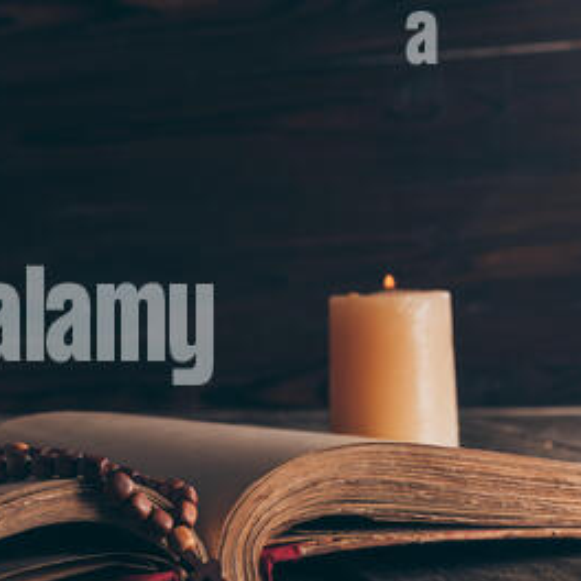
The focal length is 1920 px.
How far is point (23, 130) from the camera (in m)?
1.470
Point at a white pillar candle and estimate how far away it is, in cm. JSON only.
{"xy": [395, 366], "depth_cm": 95.7}
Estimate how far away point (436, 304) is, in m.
0.959
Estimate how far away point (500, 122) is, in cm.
149.0
